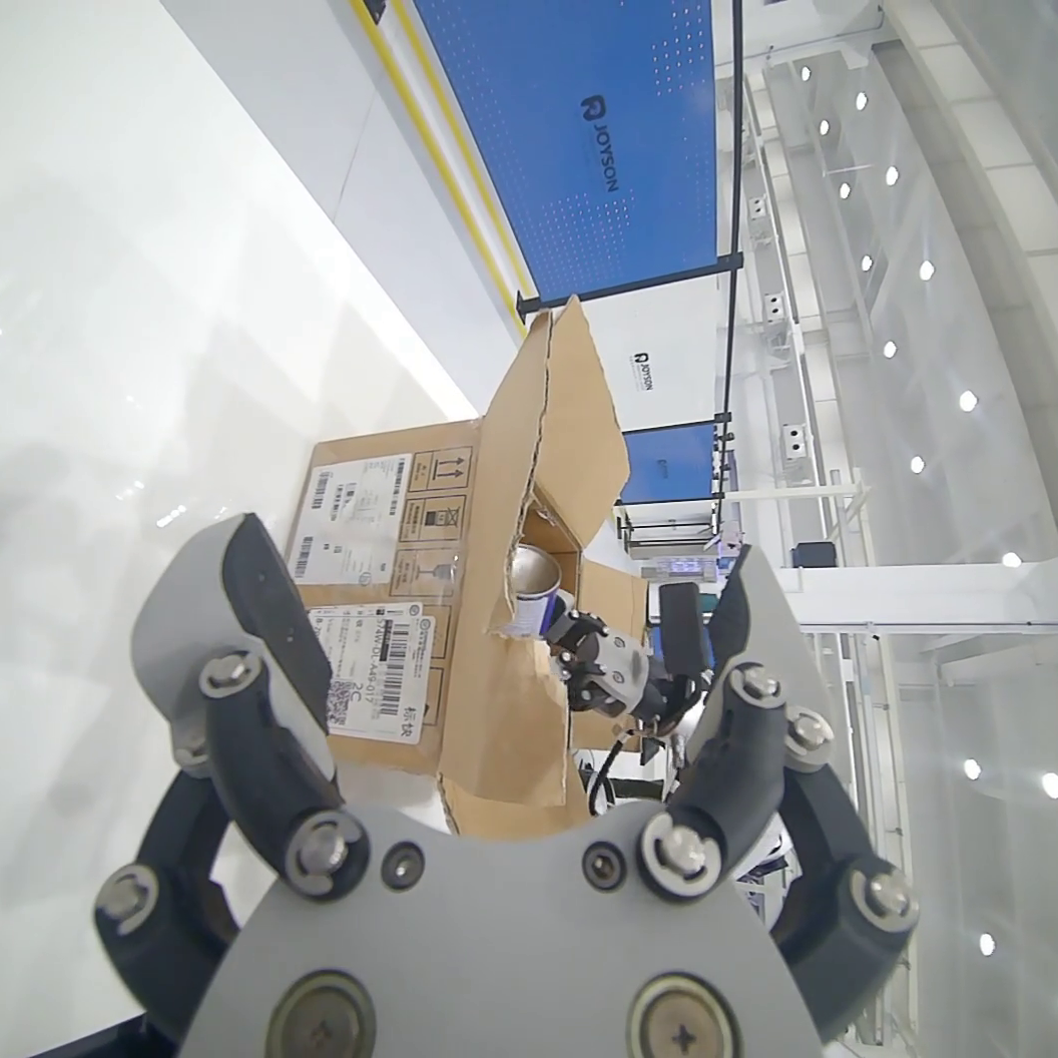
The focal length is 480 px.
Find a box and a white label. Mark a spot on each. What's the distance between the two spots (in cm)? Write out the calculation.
Box: pixel (421, 519), depth ≈ 32.6 cm
White label: pixel (377, 648), depth ≈ 30.8 cm
Gap across the image ≈ 8.8 cm
Depth gap = 32.6 - 30.8 = 1.8 cm
Straight-line distance = √(gap across the image² + depth gap²) = √(8.8² + 1.8²) = 9.0 cm
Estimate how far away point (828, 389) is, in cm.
750.3
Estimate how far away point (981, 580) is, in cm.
543.0
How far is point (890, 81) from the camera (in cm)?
700.1
